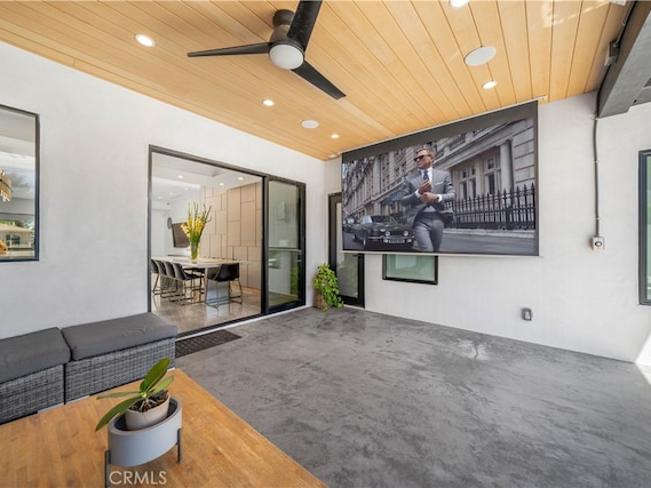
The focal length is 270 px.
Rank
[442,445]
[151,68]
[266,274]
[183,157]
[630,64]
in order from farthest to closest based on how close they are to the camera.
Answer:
[266,274] > [183,157] > [151,68] > [630,64] > [442,445]

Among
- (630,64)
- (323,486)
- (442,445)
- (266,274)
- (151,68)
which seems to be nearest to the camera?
(323,486)

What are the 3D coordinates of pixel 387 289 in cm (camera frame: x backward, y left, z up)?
(-475, -108, -79)

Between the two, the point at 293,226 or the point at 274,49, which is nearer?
the point at 274,49

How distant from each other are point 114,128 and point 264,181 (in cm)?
202

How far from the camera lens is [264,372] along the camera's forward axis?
8.91ft

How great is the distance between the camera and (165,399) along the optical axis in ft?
3.58

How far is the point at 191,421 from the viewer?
4.26ft

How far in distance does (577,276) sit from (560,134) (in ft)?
5.52

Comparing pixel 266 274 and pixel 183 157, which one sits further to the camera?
pixel 266 274

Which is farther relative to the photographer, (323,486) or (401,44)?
(401,44)

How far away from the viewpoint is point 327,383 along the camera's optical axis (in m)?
2.50

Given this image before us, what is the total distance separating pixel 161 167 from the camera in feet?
20.3

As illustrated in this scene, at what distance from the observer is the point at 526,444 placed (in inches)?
68.5

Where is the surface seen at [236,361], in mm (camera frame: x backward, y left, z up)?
(-2947, 942, -1252)

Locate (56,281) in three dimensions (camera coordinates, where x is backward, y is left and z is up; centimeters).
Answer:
(-260, 247, -35)

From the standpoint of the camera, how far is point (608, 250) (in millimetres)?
2920

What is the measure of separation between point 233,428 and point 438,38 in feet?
9.88

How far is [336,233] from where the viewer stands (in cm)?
556

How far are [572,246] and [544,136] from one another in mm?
1368

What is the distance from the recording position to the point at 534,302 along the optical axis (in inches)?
133

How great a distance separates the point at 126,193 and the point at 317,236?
3.17 m

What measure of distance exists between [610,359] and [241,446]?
152 inches
